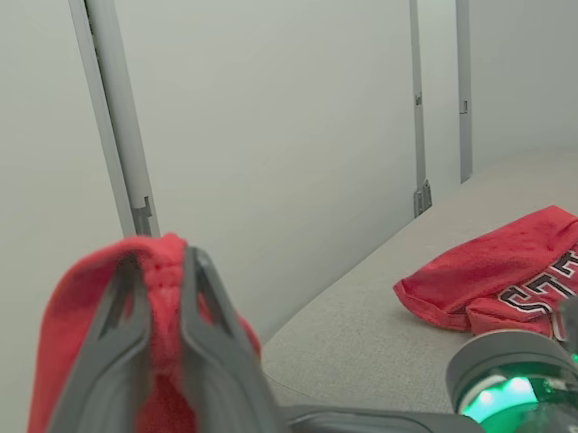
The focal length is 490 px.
Pixel (12, 71) and pixel (528, 185): distance?
a: 541 mm
b: 1461 mm
c: 329 mm
d: 889 mm
d
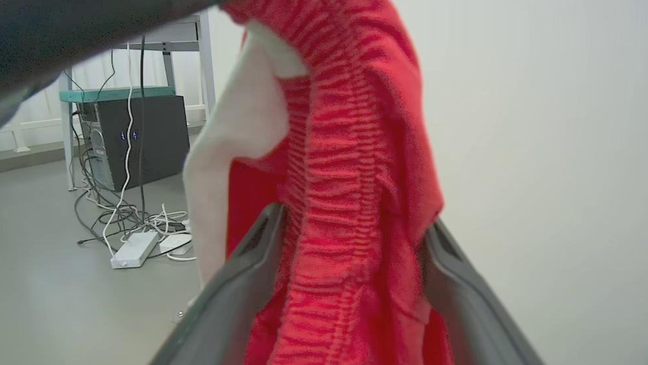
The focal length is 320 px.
Pixel (604, 55) and pixel (93, 105): distance?
a: 1822 mm
b: 979 mm
a
